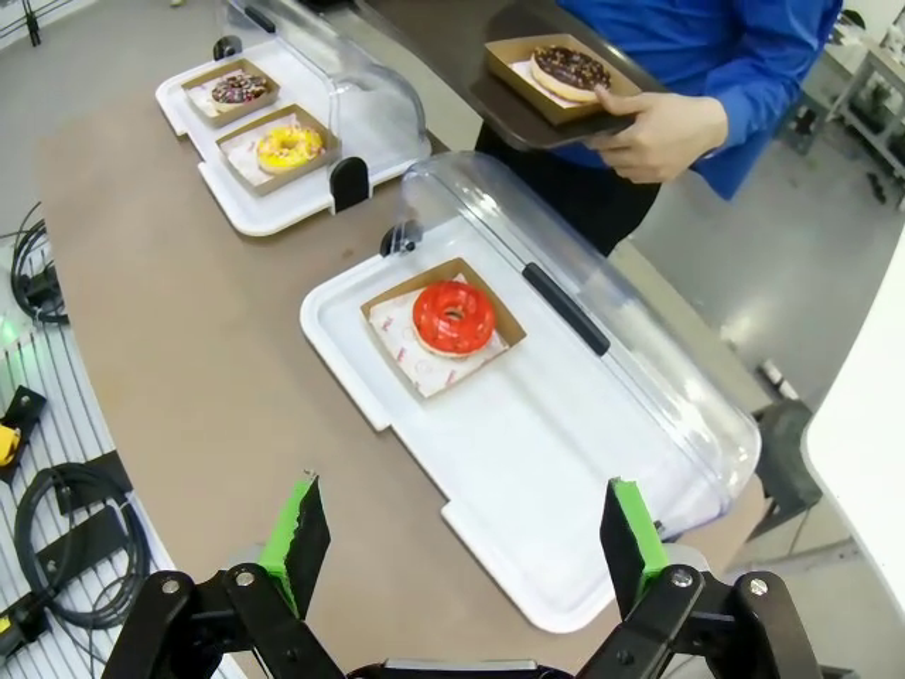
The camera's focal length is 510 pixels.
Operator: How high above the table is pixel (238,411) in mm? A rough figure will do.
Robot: 0 mm.
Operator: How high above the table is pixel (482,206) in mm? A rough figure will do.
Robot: 182 mm.
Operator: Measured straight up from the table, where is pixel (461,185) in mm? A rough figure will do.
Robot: 180 mm.
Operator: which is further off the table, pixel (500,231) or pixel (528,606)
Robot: Pixel (500,231).
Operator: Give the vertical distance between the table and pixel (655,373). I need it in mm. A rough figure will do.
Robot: 186 mm.
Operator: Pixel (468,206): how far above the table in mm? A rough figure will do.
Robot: 180 mm.
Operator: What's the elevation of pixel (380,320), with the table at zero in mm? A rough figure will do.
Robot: 16 mm.
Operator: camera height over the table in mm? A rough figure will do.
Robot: 512 mm.
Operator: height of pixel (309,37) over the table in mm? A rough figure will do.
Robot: 194 mm.
